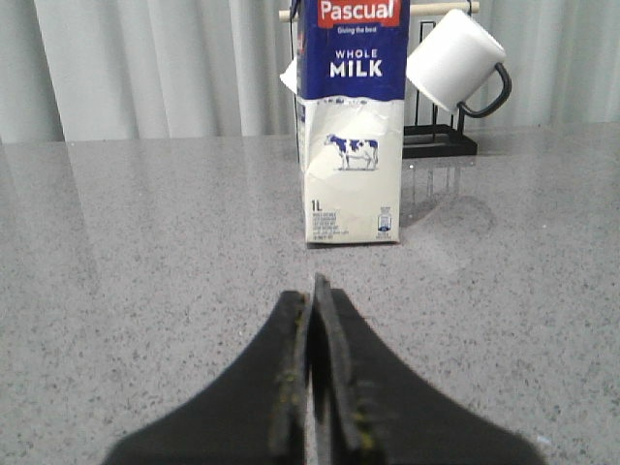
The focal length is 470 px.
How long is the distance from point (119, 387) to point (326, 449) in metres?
0.184

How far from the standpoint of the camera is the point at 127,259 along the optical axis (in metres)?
0.370

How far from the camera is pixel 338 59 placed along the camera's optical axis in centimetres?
32.1

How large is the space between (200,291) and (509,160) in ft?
1.362

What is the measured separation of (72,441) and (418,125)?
0.610m

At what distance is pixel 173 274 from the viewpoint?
343 millimetres

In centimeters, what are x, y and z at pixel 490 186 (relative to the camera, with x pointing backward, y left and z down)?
(-48.7, -18.4, -2.5)

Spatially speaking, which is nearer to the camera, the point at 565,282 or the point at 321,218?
the point at 565,282

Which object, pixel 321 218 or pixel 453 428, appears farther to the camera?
pixel 321 218

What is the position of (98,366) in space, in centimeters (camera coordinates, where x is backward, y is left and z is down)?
(-25.1, 11.2, 8.2)

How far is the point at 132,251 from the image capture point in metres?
0.382

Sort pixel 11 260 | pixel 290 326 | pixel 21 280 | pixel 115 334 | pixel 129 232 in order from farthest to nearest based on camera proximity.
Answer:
pixel 129 232 > pixel 11 260 > pixel 21 280 > pixel 115 334 > pixel 290 326

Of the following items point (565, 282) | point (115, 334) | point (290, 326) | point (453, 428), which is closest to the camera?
point (453, 428)

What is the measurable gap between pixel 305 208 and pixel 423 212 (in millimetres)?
129

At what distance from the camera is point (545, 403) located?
0.698 ft

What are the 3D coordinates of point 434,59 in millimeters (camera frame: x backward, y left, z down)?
(-535, -138, -170)

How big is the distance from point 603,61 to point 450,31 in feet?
1.192

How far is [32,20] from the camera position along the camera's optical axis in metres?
0.715

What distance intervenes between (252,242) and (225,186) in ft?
0.526

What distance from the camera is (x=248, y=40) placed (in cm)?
71.8

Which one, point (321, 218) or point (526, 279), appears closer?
point (526, 279)

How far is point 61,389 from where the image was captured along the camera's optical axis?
23.6 cm

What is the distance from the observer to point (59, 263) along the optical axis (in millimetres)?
370
